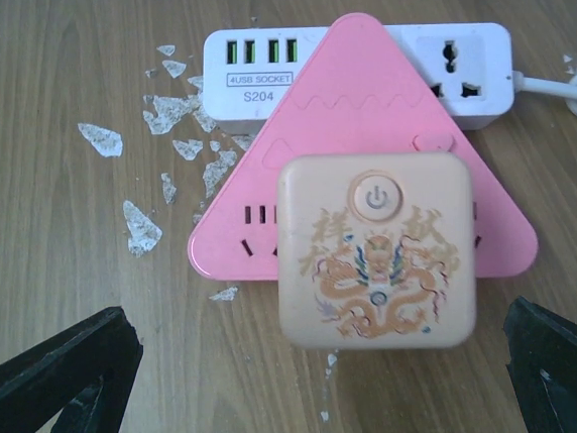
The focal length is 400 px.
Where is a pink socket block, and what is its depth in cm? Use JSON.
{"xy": [356, 99], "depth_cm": 16.9}
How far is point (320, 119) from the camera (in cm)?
17.0
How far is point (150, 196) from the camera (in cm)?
21.7
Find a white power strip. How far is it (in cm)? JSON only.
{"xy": [464, 60], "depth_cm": 20.0}
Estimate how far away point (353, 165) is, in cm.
11.1
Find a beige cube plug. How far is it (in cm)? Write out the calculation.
Pixel: (376, 233)
Edges: (277, 254), (473, 249)
Span in the image = √((473 - 277)² + (254 - 249)²) = 196 px
Actual span ≈ 5.5 cm
Depth = focal length · actual span / span in the image = 400 · 5.5 / 196 = 11.2 cm
